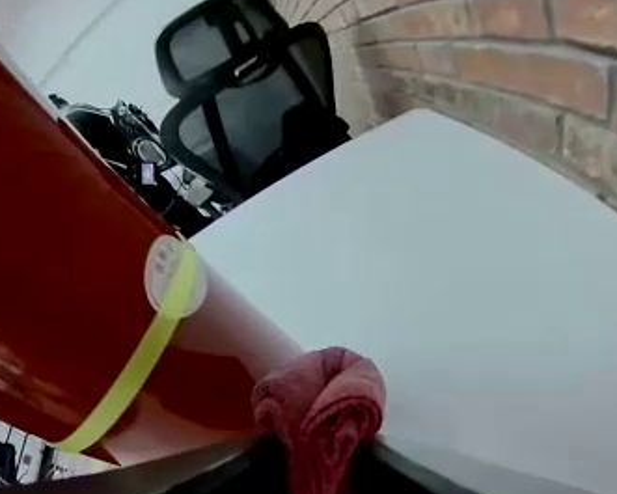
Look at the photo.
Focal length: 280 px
Prompt: What's the distance from my viewpoint to the bunched pink cloth at [321, 448]?
Response: The camera is 8.1 centimeters from the bunched pink cloth at [321, 448].

Prompt: What's the camera's distance to the spot at pixel [347, 252]?
Response: Approximately 31.4 centimeters.

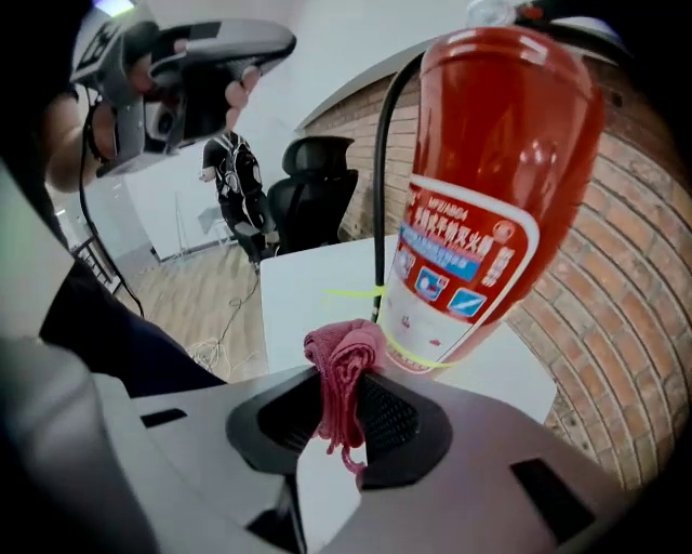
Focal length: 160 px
Prompt: What's the distance from my viewpoint to the spot at pixel [227, 314]?
Response: The camera is 130.1 centimeters from the spot at pixel [227, 314].

Prompt: What's the camera's distance to the cloth at [344, 360]?
Response: Approximately 9.5 centimeters.

